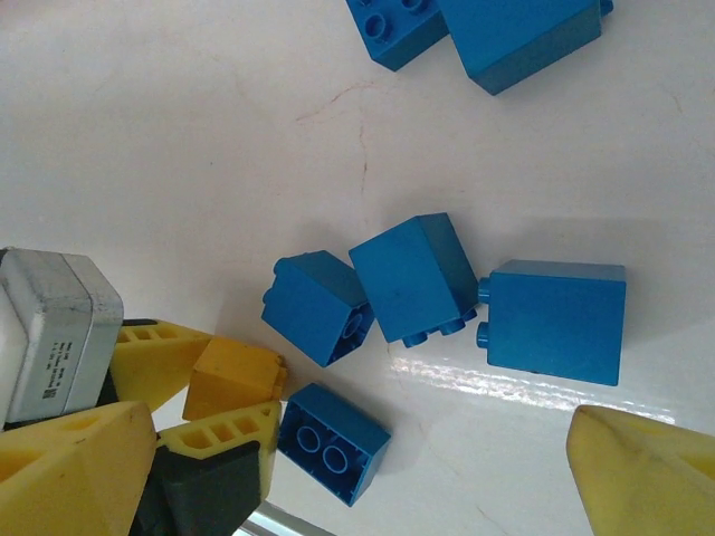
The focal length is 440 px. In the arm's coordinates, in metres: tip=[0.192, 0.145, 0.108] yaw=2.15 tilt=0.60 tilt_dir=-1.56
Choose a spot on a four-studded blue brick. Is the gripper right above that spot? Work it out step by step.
Four-studded blue brick: pixel (316, 307)
Where the gripper would land: (462, 336)
Offset right in the picture ~ -0.059 m
Offset up in the picture ~ 0.004 m
Picture right, in the arm's axes = (cos(yaw), sin(yaw)) = (cos(2.15), sin(2.15)) = (-0.547, 0.837)
Picture up, in the arm's axes = (-sin(yaw), cos(yaw)) = (-0.837, -0.547)
Move = offset right * picture right + offset up * picture up = -0.059 * (-0.547, 0.837) + 0.004 * (-0.837, -0.547) = (0.029, -0.052) m
Target = tip + move = (0.192, 0.145) + (0.029, -0.052) = (0.221, 0.093) m
Length of the move = sqrt(0.029**2 + (-0.052)**2) = 0.060 m
Lined up (within 0.02 m)? 0.060 >= 0.02, so no
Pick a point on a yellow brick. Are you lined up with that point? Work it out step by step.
Yellow brick: pixel (237, 374)
Where the gripper would land: (462, 336)
Offset right in the picture ~ -0.108 m
Offset up in the picture ~ -0.036 m
Picture right, in the arm's axes = (cos(yaw), sin(yaw)) = (cos(2.15), sin(2.15)) = (-0.547, 0.837)
Picture up, in the arm's axes = (-sin(yaw), cos(yaw)) = (-0.837, -0.547)
Move = offset right * picture right + offset up * picture up = -0.108 * (-0.547, 0.837) + (-0.036) * (-0.837, -0.547) = (0.089, -0.071) m
Target = tip + move = (0.192, 0.145) + (0.089, -0.071) = (0.281, 0.074) m
Length of the move = sqrt(0.089**2 + (-0.071)**2) = 0.114 m
Lined up (within 0.02 m)? 0.114 >= 0.02, so no
